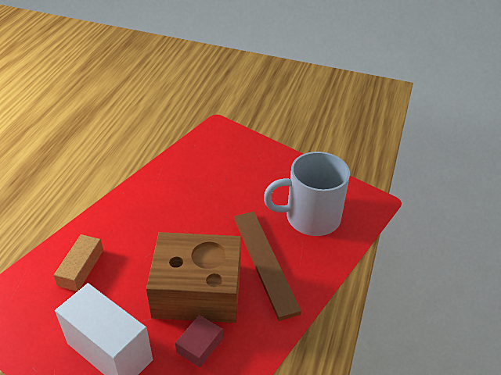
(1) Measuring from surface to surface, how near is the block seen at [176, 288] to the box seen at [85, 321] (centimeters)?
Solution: 4 centimetres.
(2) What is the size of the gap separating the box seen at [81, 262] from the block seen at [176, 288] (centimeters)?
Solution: 9 centimetres.
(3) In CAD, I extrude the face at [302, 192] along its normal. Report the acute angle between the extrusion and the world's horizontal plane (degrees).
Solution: 0°.
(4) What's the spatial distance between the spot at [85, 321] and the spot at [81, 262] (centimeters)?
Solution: 13 centimetres.
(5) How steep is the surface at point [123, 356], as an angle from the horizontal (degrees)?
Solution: 90°.
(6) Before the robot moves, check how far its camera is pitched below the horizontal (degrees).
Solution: 44°.
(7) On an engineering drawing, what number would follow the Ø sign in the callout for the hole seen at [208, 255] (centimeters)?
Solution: 4 centimetres.
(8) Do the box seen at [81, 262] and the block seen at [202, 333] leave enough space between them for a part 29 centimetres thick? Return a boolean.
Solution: False
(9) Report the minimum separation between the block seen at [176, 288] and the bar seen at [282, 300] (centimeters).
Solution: 2 centimetres.
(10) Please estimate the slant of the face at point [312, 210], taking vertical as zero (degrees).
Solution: 0°.
